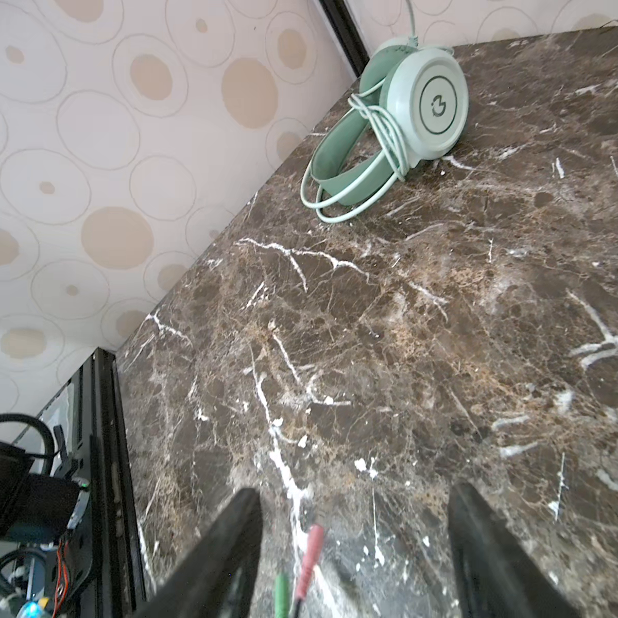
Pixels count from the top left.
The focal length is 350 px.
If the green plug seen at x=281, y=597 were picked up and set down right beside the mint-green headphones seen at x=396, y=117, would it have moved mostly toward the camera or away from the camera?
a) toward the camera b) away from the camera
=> b
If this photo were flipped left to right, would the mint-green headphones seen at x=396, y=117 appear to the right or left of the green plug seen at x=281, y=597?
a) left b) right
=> a
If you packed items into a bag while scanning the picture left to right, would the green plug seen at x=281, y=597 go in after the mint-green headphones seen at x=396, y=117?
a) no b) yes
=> a
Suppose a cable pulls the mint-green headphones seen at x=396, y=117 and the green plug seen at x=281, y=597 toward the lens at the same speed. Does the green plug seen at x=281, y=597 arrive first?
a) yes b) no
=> a
